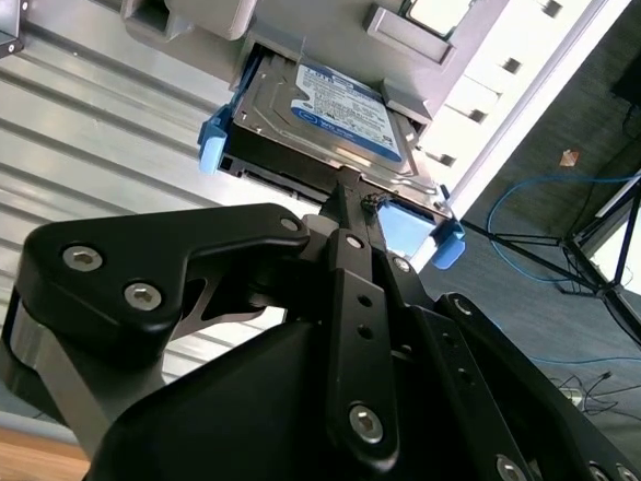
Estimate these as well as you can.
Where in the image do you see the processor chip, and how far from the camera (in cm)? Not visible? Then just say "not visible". not visible
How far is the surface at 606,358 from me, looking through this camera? Maybe 169.8 cm.
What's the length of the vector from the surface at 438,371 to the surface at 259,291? About 4.8 cm, straight-line.
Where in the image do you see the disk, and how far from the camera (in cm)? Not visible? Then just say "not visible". 340,110, 22.5 cm
